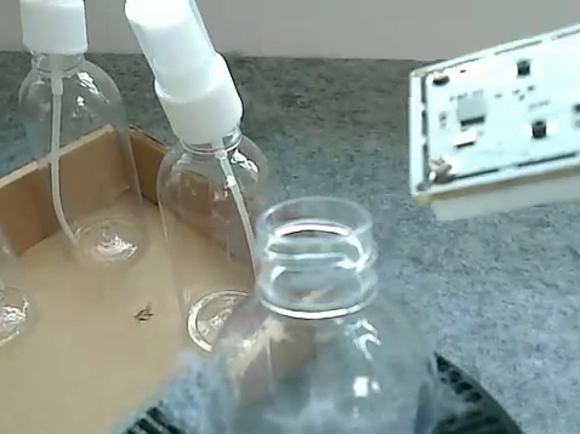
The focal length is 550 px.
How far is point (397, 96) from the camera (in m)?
0.383
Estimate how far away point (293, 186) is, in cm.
32.1
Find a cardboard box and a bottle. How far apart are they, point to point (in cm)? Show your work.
Cardboard box: pixel (9, 415), depth ≈ 22.4 cm
Bottle: pixel (70, 102), depth ≈ 21.6 cm
Offset in the image plane ≈ 12.8 cm
Depth offset = 22.4 - 21.6 = 0.8 cm
Distance = √(offset in the image plane² + depth offset²) = √(12.8² + 0.8²) = 12.8 cm
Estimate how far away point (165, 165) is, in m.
0.184
